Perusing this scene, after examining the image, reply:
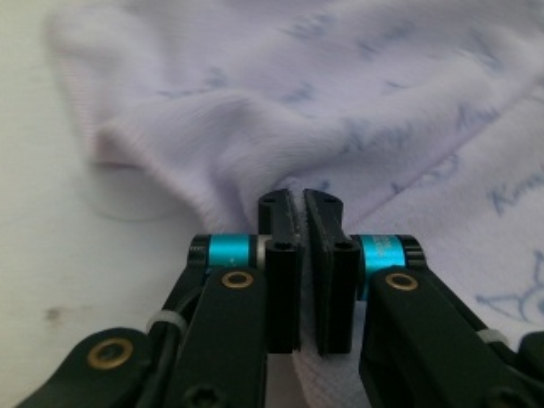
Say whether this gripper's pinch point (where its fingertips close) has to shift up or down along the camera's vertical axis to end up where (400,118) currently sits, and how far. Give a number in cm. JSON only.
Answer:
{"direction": "up", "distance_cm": 3.6}

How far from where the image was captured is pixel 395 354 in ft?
0.21

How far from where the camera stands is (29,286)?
0.371ft

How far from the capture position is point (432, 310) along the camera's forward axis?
0.07 meters

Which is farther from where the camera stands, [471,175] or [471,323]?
[471,175]

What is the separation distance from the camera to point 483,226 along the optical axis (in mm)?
104

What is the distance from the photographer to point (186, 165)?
10.8 cm

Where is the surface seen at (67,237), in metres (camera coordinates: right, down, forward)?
(-0.069, 0.011, 0.122)

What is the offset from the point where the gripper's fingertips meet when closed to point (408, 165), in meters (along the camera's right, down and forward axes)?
(0.037, -0.020, 0.005)

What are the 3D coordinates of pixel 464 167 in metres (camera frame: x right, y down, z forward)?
(0.060, -0.011, 0.116)

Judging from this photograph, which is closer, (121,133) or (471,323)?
(471,323)

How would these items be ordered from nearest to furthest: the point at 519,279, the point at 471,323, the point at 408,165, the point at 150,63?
the point at 471,323
the point at 519,279
the point at 408,165
the point at 150,63

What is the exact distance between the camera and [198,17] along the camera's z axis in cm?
17.9

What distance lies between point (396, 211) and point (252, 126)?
0.05 m

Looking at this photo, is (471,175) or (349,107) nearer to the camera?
(471,175)

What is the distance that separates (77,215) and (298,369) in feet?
0.30

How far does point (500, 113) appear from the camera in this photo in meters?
0.14

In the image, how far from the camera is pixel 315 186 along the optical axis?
0.358 ft

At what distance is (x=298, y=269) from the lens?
3.10 inches

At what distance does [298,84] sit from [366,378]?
0.11 m

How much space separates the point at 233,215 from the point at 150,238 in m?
0.04

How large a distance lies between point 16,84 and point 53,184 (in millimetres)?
64

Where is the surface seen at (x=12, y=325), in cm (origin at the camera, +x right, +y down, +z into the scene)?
(-7.7, 3.6, 10.7)

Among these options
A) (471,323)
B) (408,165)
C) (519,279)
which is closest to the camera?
(471,323)

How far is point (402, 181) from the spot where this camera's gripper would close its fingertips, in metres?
0.04

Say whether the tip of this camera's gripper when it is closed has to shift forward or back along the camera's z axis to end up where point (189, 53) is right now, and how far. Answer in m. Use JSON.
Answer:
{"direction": "forward", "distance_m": 0.049}

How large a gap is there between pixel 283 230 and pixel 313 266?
12 millimetres
